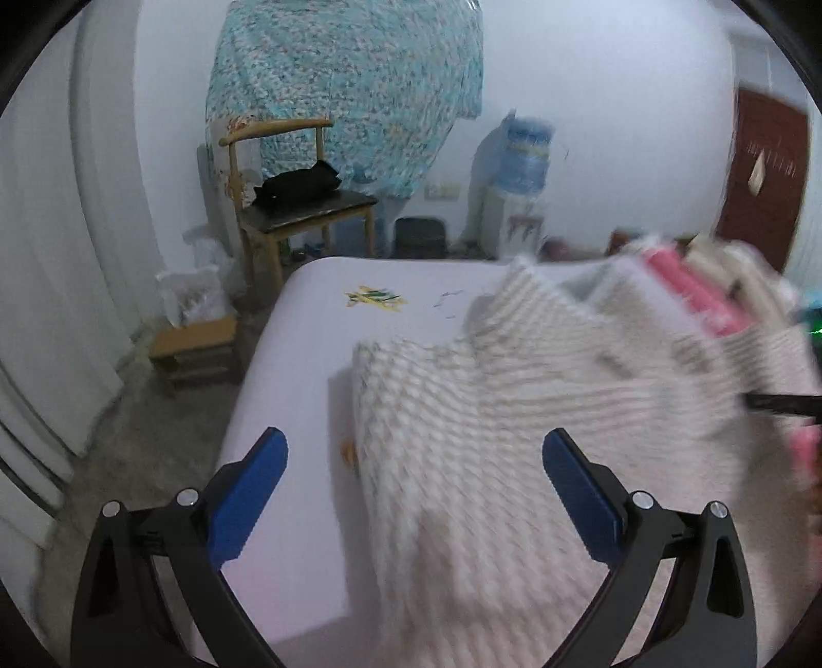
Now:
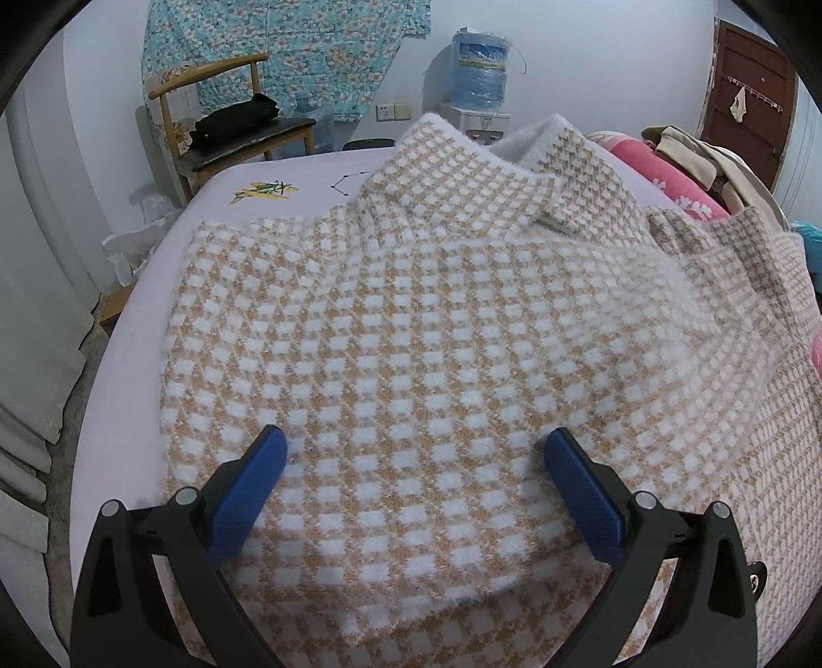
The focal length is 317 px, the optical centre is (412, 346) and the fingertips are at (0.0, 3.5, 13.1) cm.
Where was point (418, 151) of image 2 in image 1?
[517, 299]
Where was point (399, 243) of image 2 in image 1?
[511, 382]
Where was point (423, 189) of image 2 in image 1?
[523, 334]
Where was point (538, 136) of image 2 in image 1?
[599, 280]
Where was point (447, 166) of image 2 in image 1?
[538, 312]
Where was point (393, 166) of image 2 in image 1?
[500, 311]
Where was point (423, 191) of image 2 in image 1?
[523, 335]
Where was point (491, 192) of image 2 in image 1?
[568, 336]
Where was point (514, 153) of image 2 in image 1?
[580, 293]
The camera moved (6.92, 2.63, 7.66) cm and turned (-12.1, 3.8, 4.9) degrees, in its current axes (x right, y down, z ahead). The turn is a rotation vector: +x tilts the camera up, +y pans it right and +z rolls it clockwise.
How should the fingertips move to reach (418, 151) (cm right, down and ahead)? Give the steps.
Same point in image 1: (517, 299)
Lens distortion: too large to triangulate
Depth by eye ≈ 19.3 cm
Right of the camera ≈ 0.5 cm
Down from the camera ≈ -13.7 cm
From the fingertips = (right, down, depth) − fingertips = (0.5, -13.7, 19.3) − (0.0, 3.5, 13.1) = (0.5, -17.2, 6.2) cm
Between the fingers? no
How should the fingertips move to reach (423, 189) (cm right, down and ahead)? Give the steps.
Same point in image 1: (523, 334)
Lens distortion: too large to triangulate
Depth by eye ≈ 18.5 cm
Right of the camera ≈ 0.7 cm
Down from the camera ≈ -10.0 cm
From the fingertips = (right, down, depth) − fingertips = (0.7, -10.0, 18.5) − (0.0, 3.5, 13.1) = (0.7, -13.5, 5.4) cm
Between the fingers? no
